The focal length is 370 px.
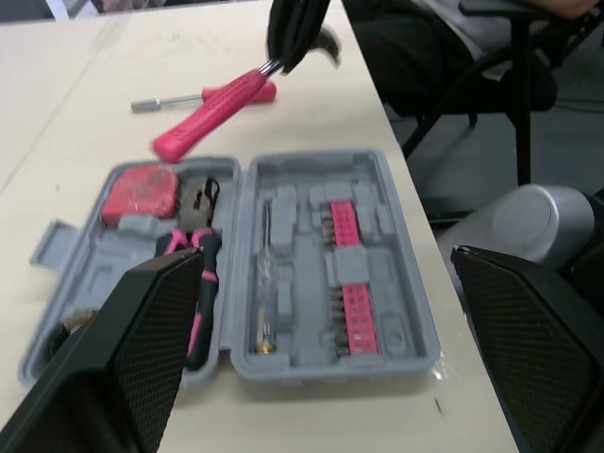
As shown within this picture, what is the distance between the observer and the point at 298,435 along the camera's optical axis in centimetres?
20.5

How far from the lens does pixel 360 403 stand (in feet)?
0.698

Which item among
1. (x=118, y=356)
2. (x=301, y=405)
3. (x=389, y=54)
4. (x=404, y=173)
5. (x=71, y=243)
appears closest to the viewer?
(x=118, y=356)

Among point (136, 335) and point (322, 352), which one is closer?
point (136, 335)

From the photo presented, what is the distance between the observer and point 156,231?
0.294 metres

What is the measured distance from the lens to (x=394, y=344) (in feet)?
0.723

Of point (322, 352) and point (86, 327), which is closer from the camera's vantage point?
point (86, 327)

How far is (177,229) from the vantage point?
0.919 feet

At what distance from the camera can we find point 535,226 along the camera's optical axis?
0.368 metres

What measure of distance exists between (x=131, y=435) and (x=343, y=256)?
0.204 meters

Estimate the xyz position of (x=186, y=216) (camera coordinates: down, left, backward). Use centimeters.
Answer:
(-0.8, 8.9, -28.8)

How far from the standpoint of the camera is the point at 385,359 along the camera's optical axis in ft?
0.694

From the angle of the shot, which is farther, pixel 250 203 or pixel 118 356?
pixel 250 203

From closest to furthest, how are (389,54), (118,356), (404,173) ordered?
(118,356) → (404,173) → (389,54)

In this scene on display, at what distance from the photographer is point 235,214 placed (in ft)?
0.958

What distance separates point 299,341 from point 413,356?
68 mm

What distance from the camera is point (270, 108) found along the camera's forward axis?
0.426 metres

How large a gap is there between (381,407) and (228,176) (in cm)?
22.1

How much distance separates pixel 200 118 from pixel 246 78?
0.044 metres

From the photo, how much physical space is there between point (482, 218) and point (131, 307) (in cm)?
43.9

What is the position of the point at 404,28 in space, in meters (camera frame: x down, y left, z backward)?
(-0.478, -0.246, -0.892)

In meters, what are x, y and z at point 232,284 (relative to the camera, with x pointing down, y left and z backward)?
(0.038, 0.046, -0.248)

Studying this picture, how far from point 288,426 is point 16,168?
0.388 meters
